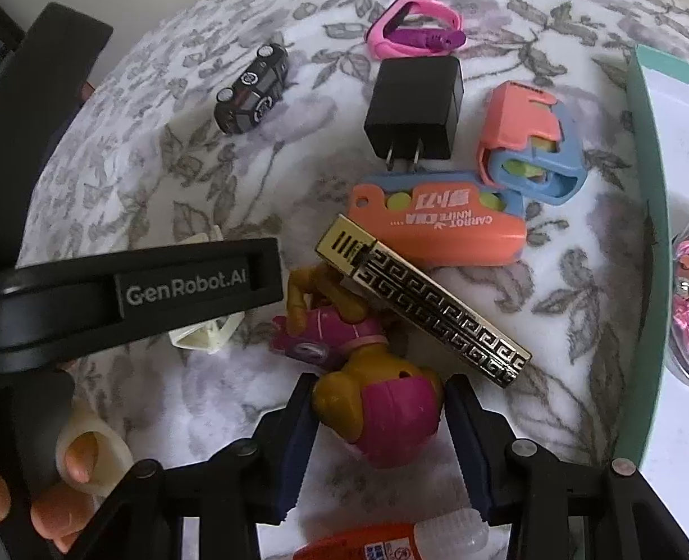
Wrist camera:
- Work out how far point <426, 384> is from the camera's viewpoint.
- 0.102 m
- Do you think point <415, 212> or point <270, 286> is closer to the camera?
- Point <270, 286>
- Which is farther out, point <432, 135> or point <564, 302>?
- Point <432, 135>
